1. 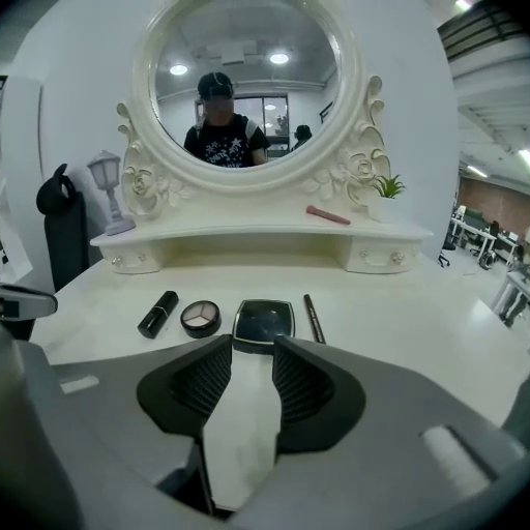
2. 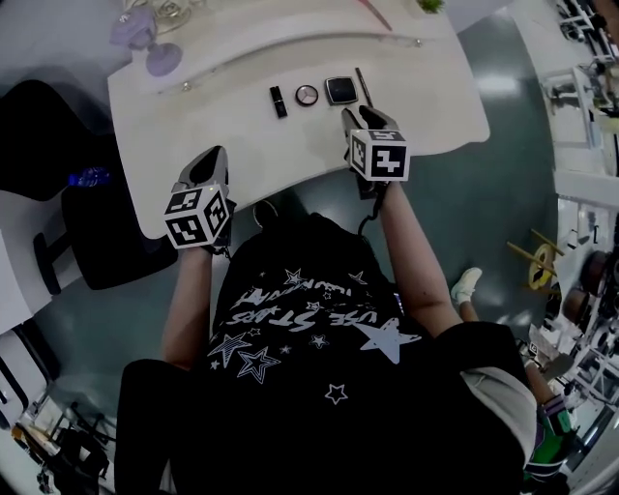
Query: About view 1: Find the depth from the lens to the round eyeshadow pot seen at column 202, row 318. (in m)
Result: 0.173 m
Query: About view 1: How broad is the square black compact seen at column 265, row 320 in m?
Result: 0.066 m
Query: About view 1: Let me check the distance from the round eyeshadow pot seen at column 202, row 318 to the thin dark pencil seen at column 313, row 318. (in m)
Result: 0.135 m
